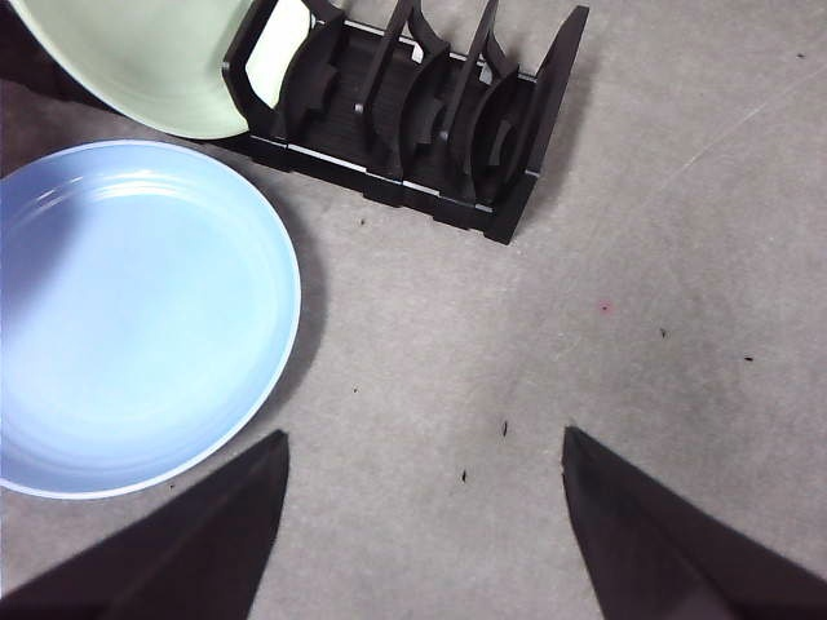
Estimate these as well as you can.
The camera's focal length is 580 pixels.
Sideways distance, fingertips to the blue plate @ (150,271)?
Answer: left 0.159 m
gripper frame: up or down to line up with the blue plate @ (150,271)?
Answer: down
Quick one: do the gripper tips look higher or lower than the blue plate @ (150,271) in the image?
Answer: lower
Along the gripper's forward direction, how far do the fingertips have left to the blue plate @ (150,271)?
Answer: 0.221 m
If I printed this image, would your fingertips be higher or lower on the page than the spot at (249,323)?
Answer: lower
